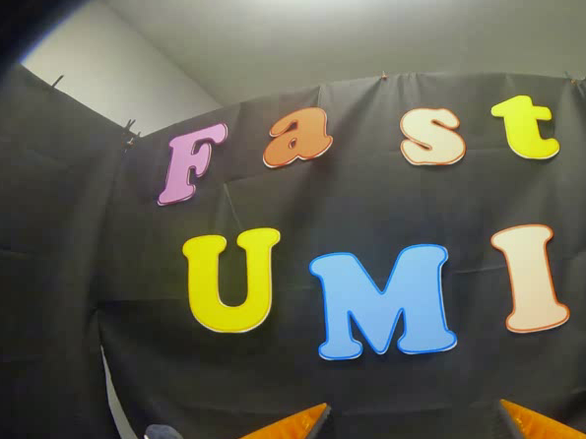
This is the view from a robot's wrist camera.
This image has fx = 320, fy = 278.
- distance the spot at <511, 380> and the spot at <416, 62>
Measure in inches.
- 109 inches
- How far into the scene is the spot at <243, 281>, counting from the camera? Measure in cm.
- 96 centimeters
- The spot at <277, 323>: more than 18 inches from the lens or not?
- Yes
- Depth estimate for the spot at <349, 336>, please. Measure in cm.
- 78 centimeters
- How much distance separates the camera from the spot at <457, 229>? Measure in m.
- 0.76 meters
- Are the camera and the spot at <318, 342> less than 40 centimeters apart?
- No
